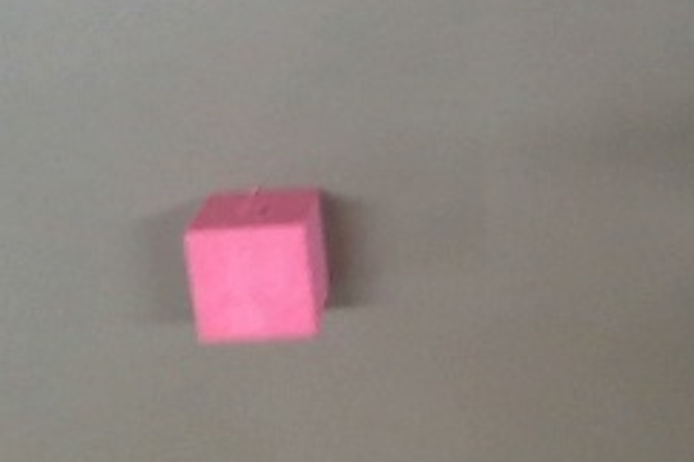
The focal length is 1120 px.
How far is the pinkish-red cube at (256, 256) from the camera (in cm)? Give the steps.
True size ≈ 7.9 cm
Opposite edges: (252, 190), (261, 339)
Size in pixels = √((261 - 252)² + (339 - 190)²) = 149 px
Depth = focal length · true size / size in pixels = 1120 · 7.9 / 149 = 59.4 cm
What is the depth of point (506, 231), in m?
0.60
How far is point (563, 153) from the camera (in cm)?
58.5
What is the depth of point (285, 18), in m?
0.57
